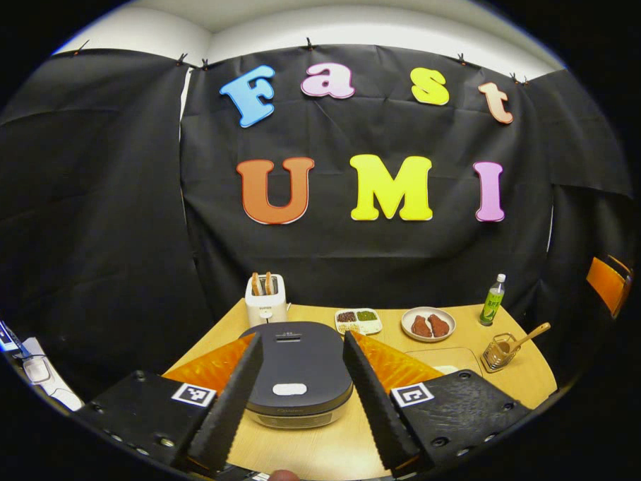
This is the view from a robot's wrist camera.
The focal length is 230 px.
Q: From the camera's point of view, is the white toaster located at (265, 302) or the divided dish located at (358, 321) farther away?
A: divided dish
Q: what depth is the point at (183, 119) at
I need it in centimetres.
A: 76.6
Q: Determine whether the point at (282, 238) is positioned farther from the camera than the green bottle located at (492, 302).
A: yes
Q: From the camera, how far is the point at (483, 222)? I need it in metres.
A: 0.772
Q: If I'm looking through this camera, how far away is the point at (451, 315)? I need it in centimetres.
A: 65.8
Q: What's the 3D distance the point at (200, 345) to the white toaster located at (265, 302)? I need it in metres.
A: 0.270
